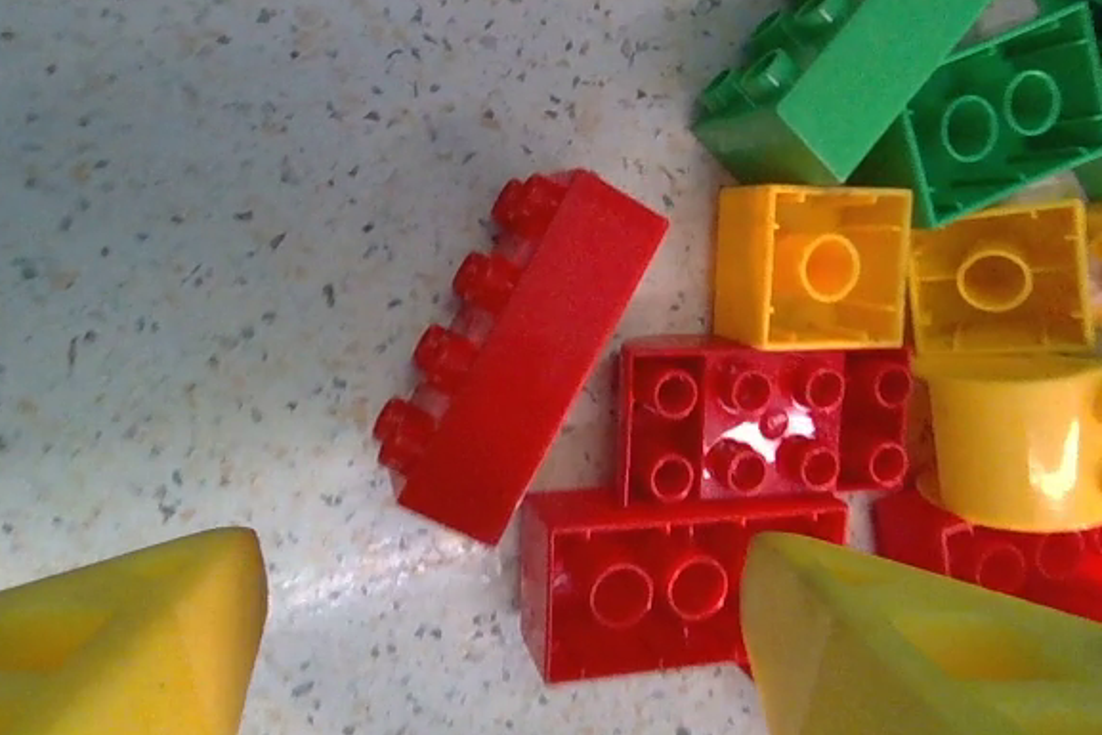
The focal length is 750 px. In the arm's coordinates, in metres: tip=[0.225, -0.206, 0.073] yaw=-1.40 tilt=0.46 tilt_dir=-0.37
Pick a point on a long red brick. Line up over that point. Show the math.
Long red brick: at (520, 350)
Spot straight below the gripper: (455, 490)
Gap right in the picture ≈ 0.010 m
Gap up in the picture ≈ 0.023 m
Picture right, in the arm's axes = (cos(yaw), sin(yaw)) = (cos(-1.40), sin(-1.40)) = (0.170, -0.985)
Picture up, in the arm's axes = (-sin(yaw), cos(yaw)) = (0.985, 0.170)
Move = gap right · picture right + gap up · picture up = 0.010 · (0.170, -0.985) + 0.023 · (0.985, 0.170) = (0.024, -0.006) m
Goal = tip + move = (0.225, -0.206) + (0.024, -0.006) = (0.249, -0.212) m
Length of the move = √(0.024² + (-0.006)²) = 0.025 m
Lined up already (within 0.02 m)? 0.025 ≥ 0.02, so no
